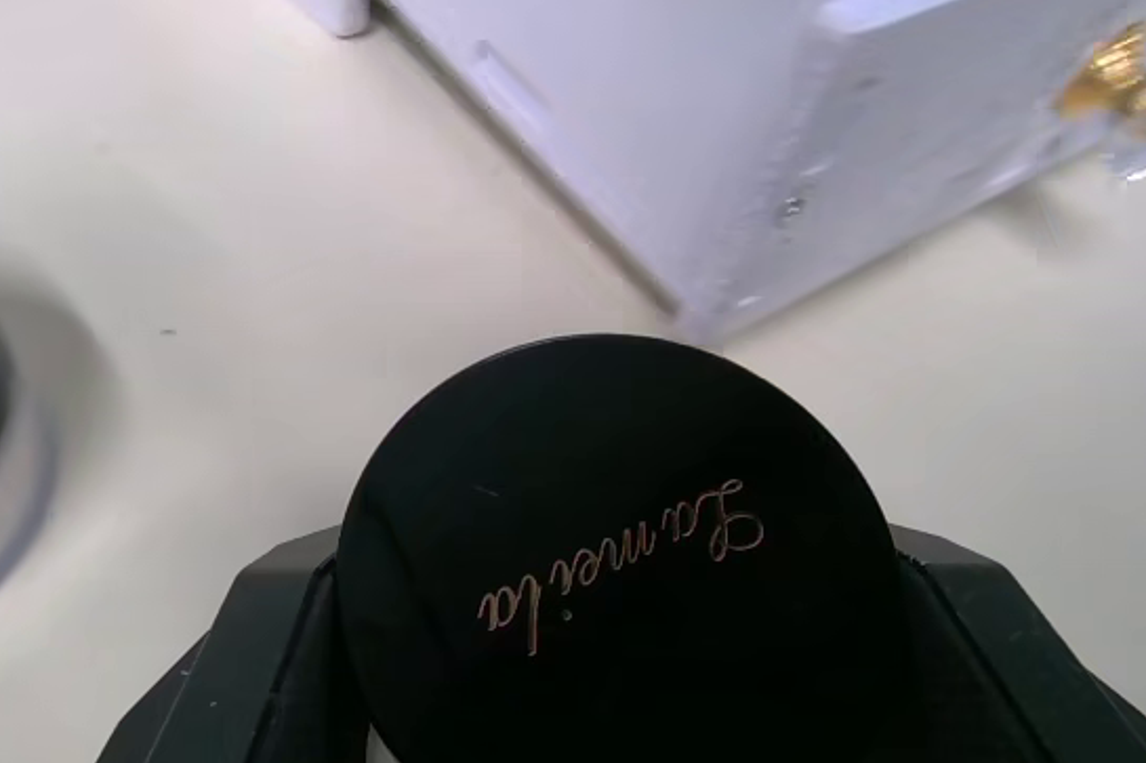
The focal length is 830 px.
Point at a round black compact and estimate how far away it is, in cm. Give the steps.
Location: (621, 616)
Edges: (363, 687), (881, 514)
Size in pixels = sqrt((881 - 363)^2 + (687 - 514)^2) = 546 px
Physical size ≈ 5.0 cm
Depth = focal length * physical size / size in pixels = 830 * 5.0 / 546 = 7.6 cm
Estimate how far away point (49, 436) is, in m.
0.107
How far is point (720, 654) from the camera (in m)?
0.072
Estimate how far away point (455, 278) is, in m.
0.129
